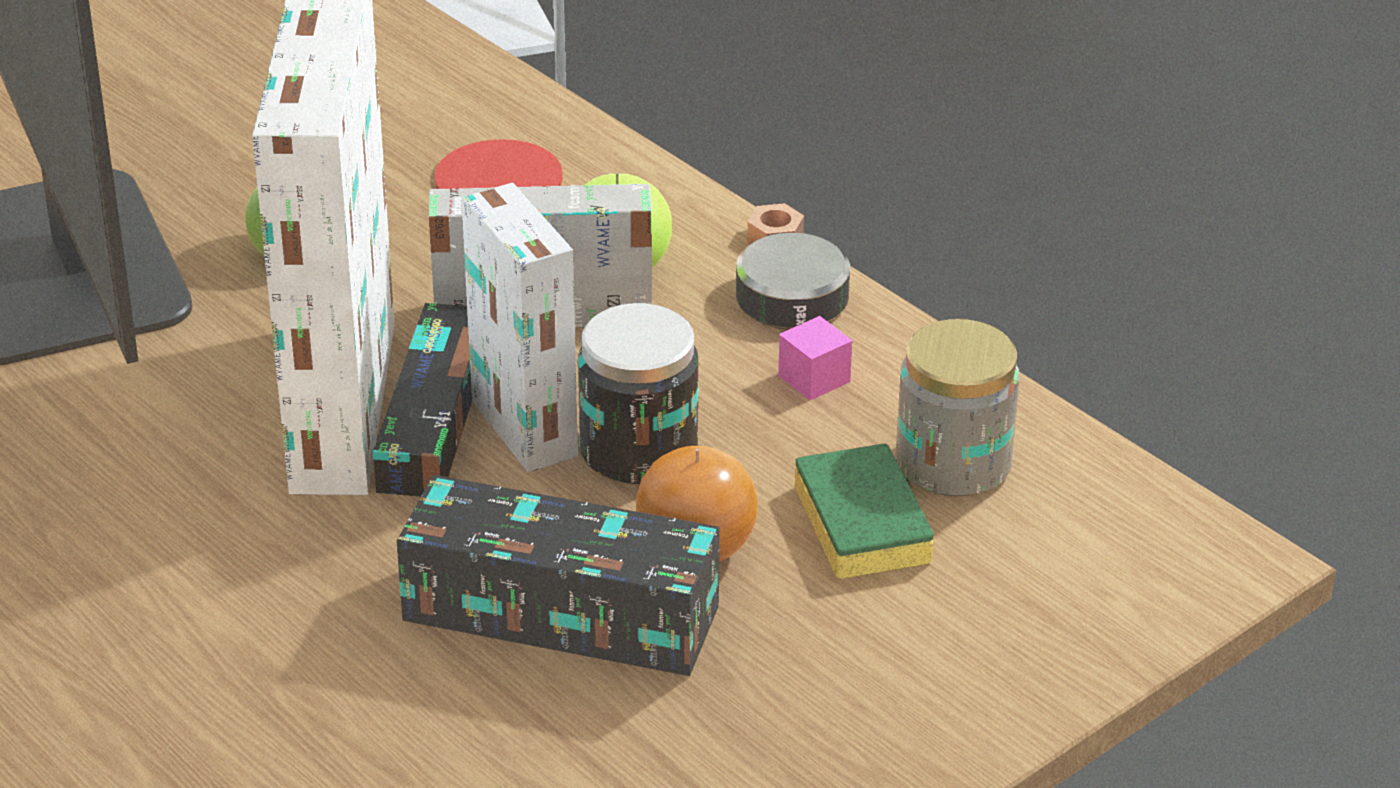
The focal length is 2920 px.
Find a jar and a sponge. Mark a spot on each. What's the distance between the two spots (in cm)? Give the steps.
Jar: pixel (957, 407), depth ≈ 196.0 cm
Sponge: pixel (863, 510), depth ≈ 195.8 cm
Difference in the image plane ≈ 9.4 cm
Depth difference = 196.0 − 195.8 = 0.2 cm
Distance = √(difference in the image plane² + depth difference²) = √(9.4² + 0.2²) = 9.4 cm
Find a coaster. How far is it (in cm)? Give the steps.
Pixel: (498, 166)
Edge pixels: (438, 164), (558, 161)
Size in pixels = √((558 − 438)² + (164 − 161)²) = 120 px
Real size ≈ 9.6 cm
Distance = focal length × real size ÷ size in pixels = 2920 × 9.6 ÷ 120 = 233.6 cm
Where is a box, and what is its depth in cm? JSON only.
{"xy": [326, 241], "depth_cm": 188.2}
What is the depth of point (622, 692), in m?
1.854
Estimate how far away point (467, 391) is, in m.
2.072
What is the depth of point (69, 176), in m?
1.982
